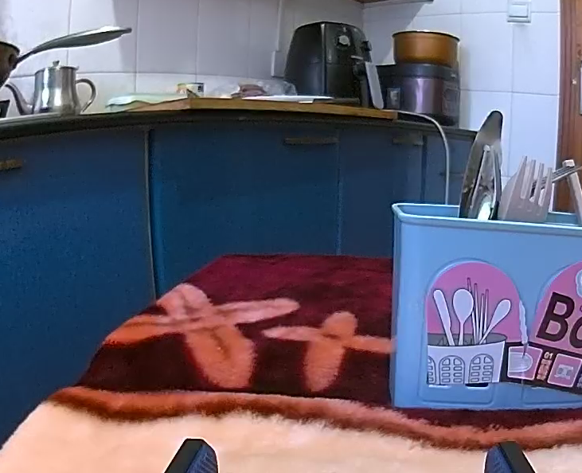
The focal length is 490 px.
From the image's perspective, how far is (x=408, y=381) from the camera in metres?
0.26

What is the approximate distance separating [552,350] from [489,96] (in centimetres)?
154.6

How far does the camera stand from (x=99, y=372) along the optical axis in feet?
1.01

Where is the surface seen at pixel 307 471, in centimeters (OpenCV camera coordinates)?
(0.6, 10.3, 20.0)

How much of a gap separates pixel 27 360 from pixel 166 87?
0.88 meters

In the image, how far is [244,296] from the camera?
442mm

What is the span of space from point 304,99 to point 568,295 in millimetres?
1000

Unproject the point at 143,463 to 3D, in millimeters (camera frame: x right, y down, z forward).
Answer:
(-73, 104, 207)

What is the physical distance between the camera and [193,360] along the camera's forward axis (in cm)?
32.0

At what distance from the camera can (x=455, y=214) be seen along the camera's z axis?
29.1 centimetres

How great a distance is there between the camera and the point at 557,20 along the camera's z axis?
135.5 cm

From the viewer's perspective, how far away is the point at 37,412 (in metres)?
0.25

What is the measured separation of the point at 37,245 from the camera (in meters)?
0.62

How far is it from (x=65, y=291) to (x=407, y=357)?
56.1 cm

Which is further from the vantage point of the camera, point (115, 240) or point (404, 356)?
point (115, 240)

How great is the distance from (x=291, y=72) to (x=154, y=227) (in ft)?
2.64

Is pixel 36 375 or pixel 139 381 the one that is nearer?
pixel 139 381

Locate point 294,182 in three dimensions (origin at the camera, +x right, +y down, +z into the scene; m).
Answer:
(0.005, -0.107, 0.982)

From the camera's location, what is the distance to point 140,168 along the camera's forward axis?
0.73 m

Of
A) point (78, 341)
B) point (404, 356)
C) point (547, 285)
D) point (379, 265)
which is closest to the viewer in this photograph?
point (547, 285)

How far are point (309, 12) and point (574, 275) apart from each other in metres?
1.64

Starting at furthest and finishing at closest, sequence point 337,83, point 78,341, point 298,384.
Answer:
1. point 337,83
2. point 78,341
3. point 298,384

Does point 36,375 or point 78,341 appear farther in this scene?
point 78,341
